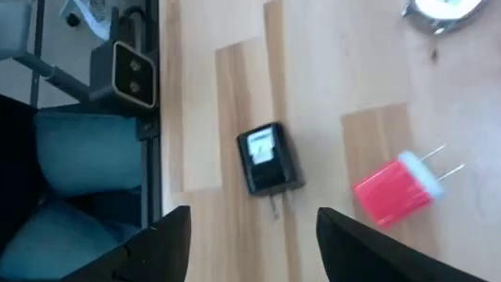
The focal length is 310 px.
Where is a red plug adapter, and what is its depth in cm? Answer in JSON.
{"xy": [397, 188], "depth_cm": 15.2}
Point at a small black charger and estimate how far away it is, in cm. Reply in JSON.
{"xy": [265, 159], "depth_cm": 18.1}
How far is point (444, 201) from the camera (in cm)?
16.6
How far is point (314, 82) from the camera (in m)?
0.208
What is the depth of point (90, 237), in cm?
48.8
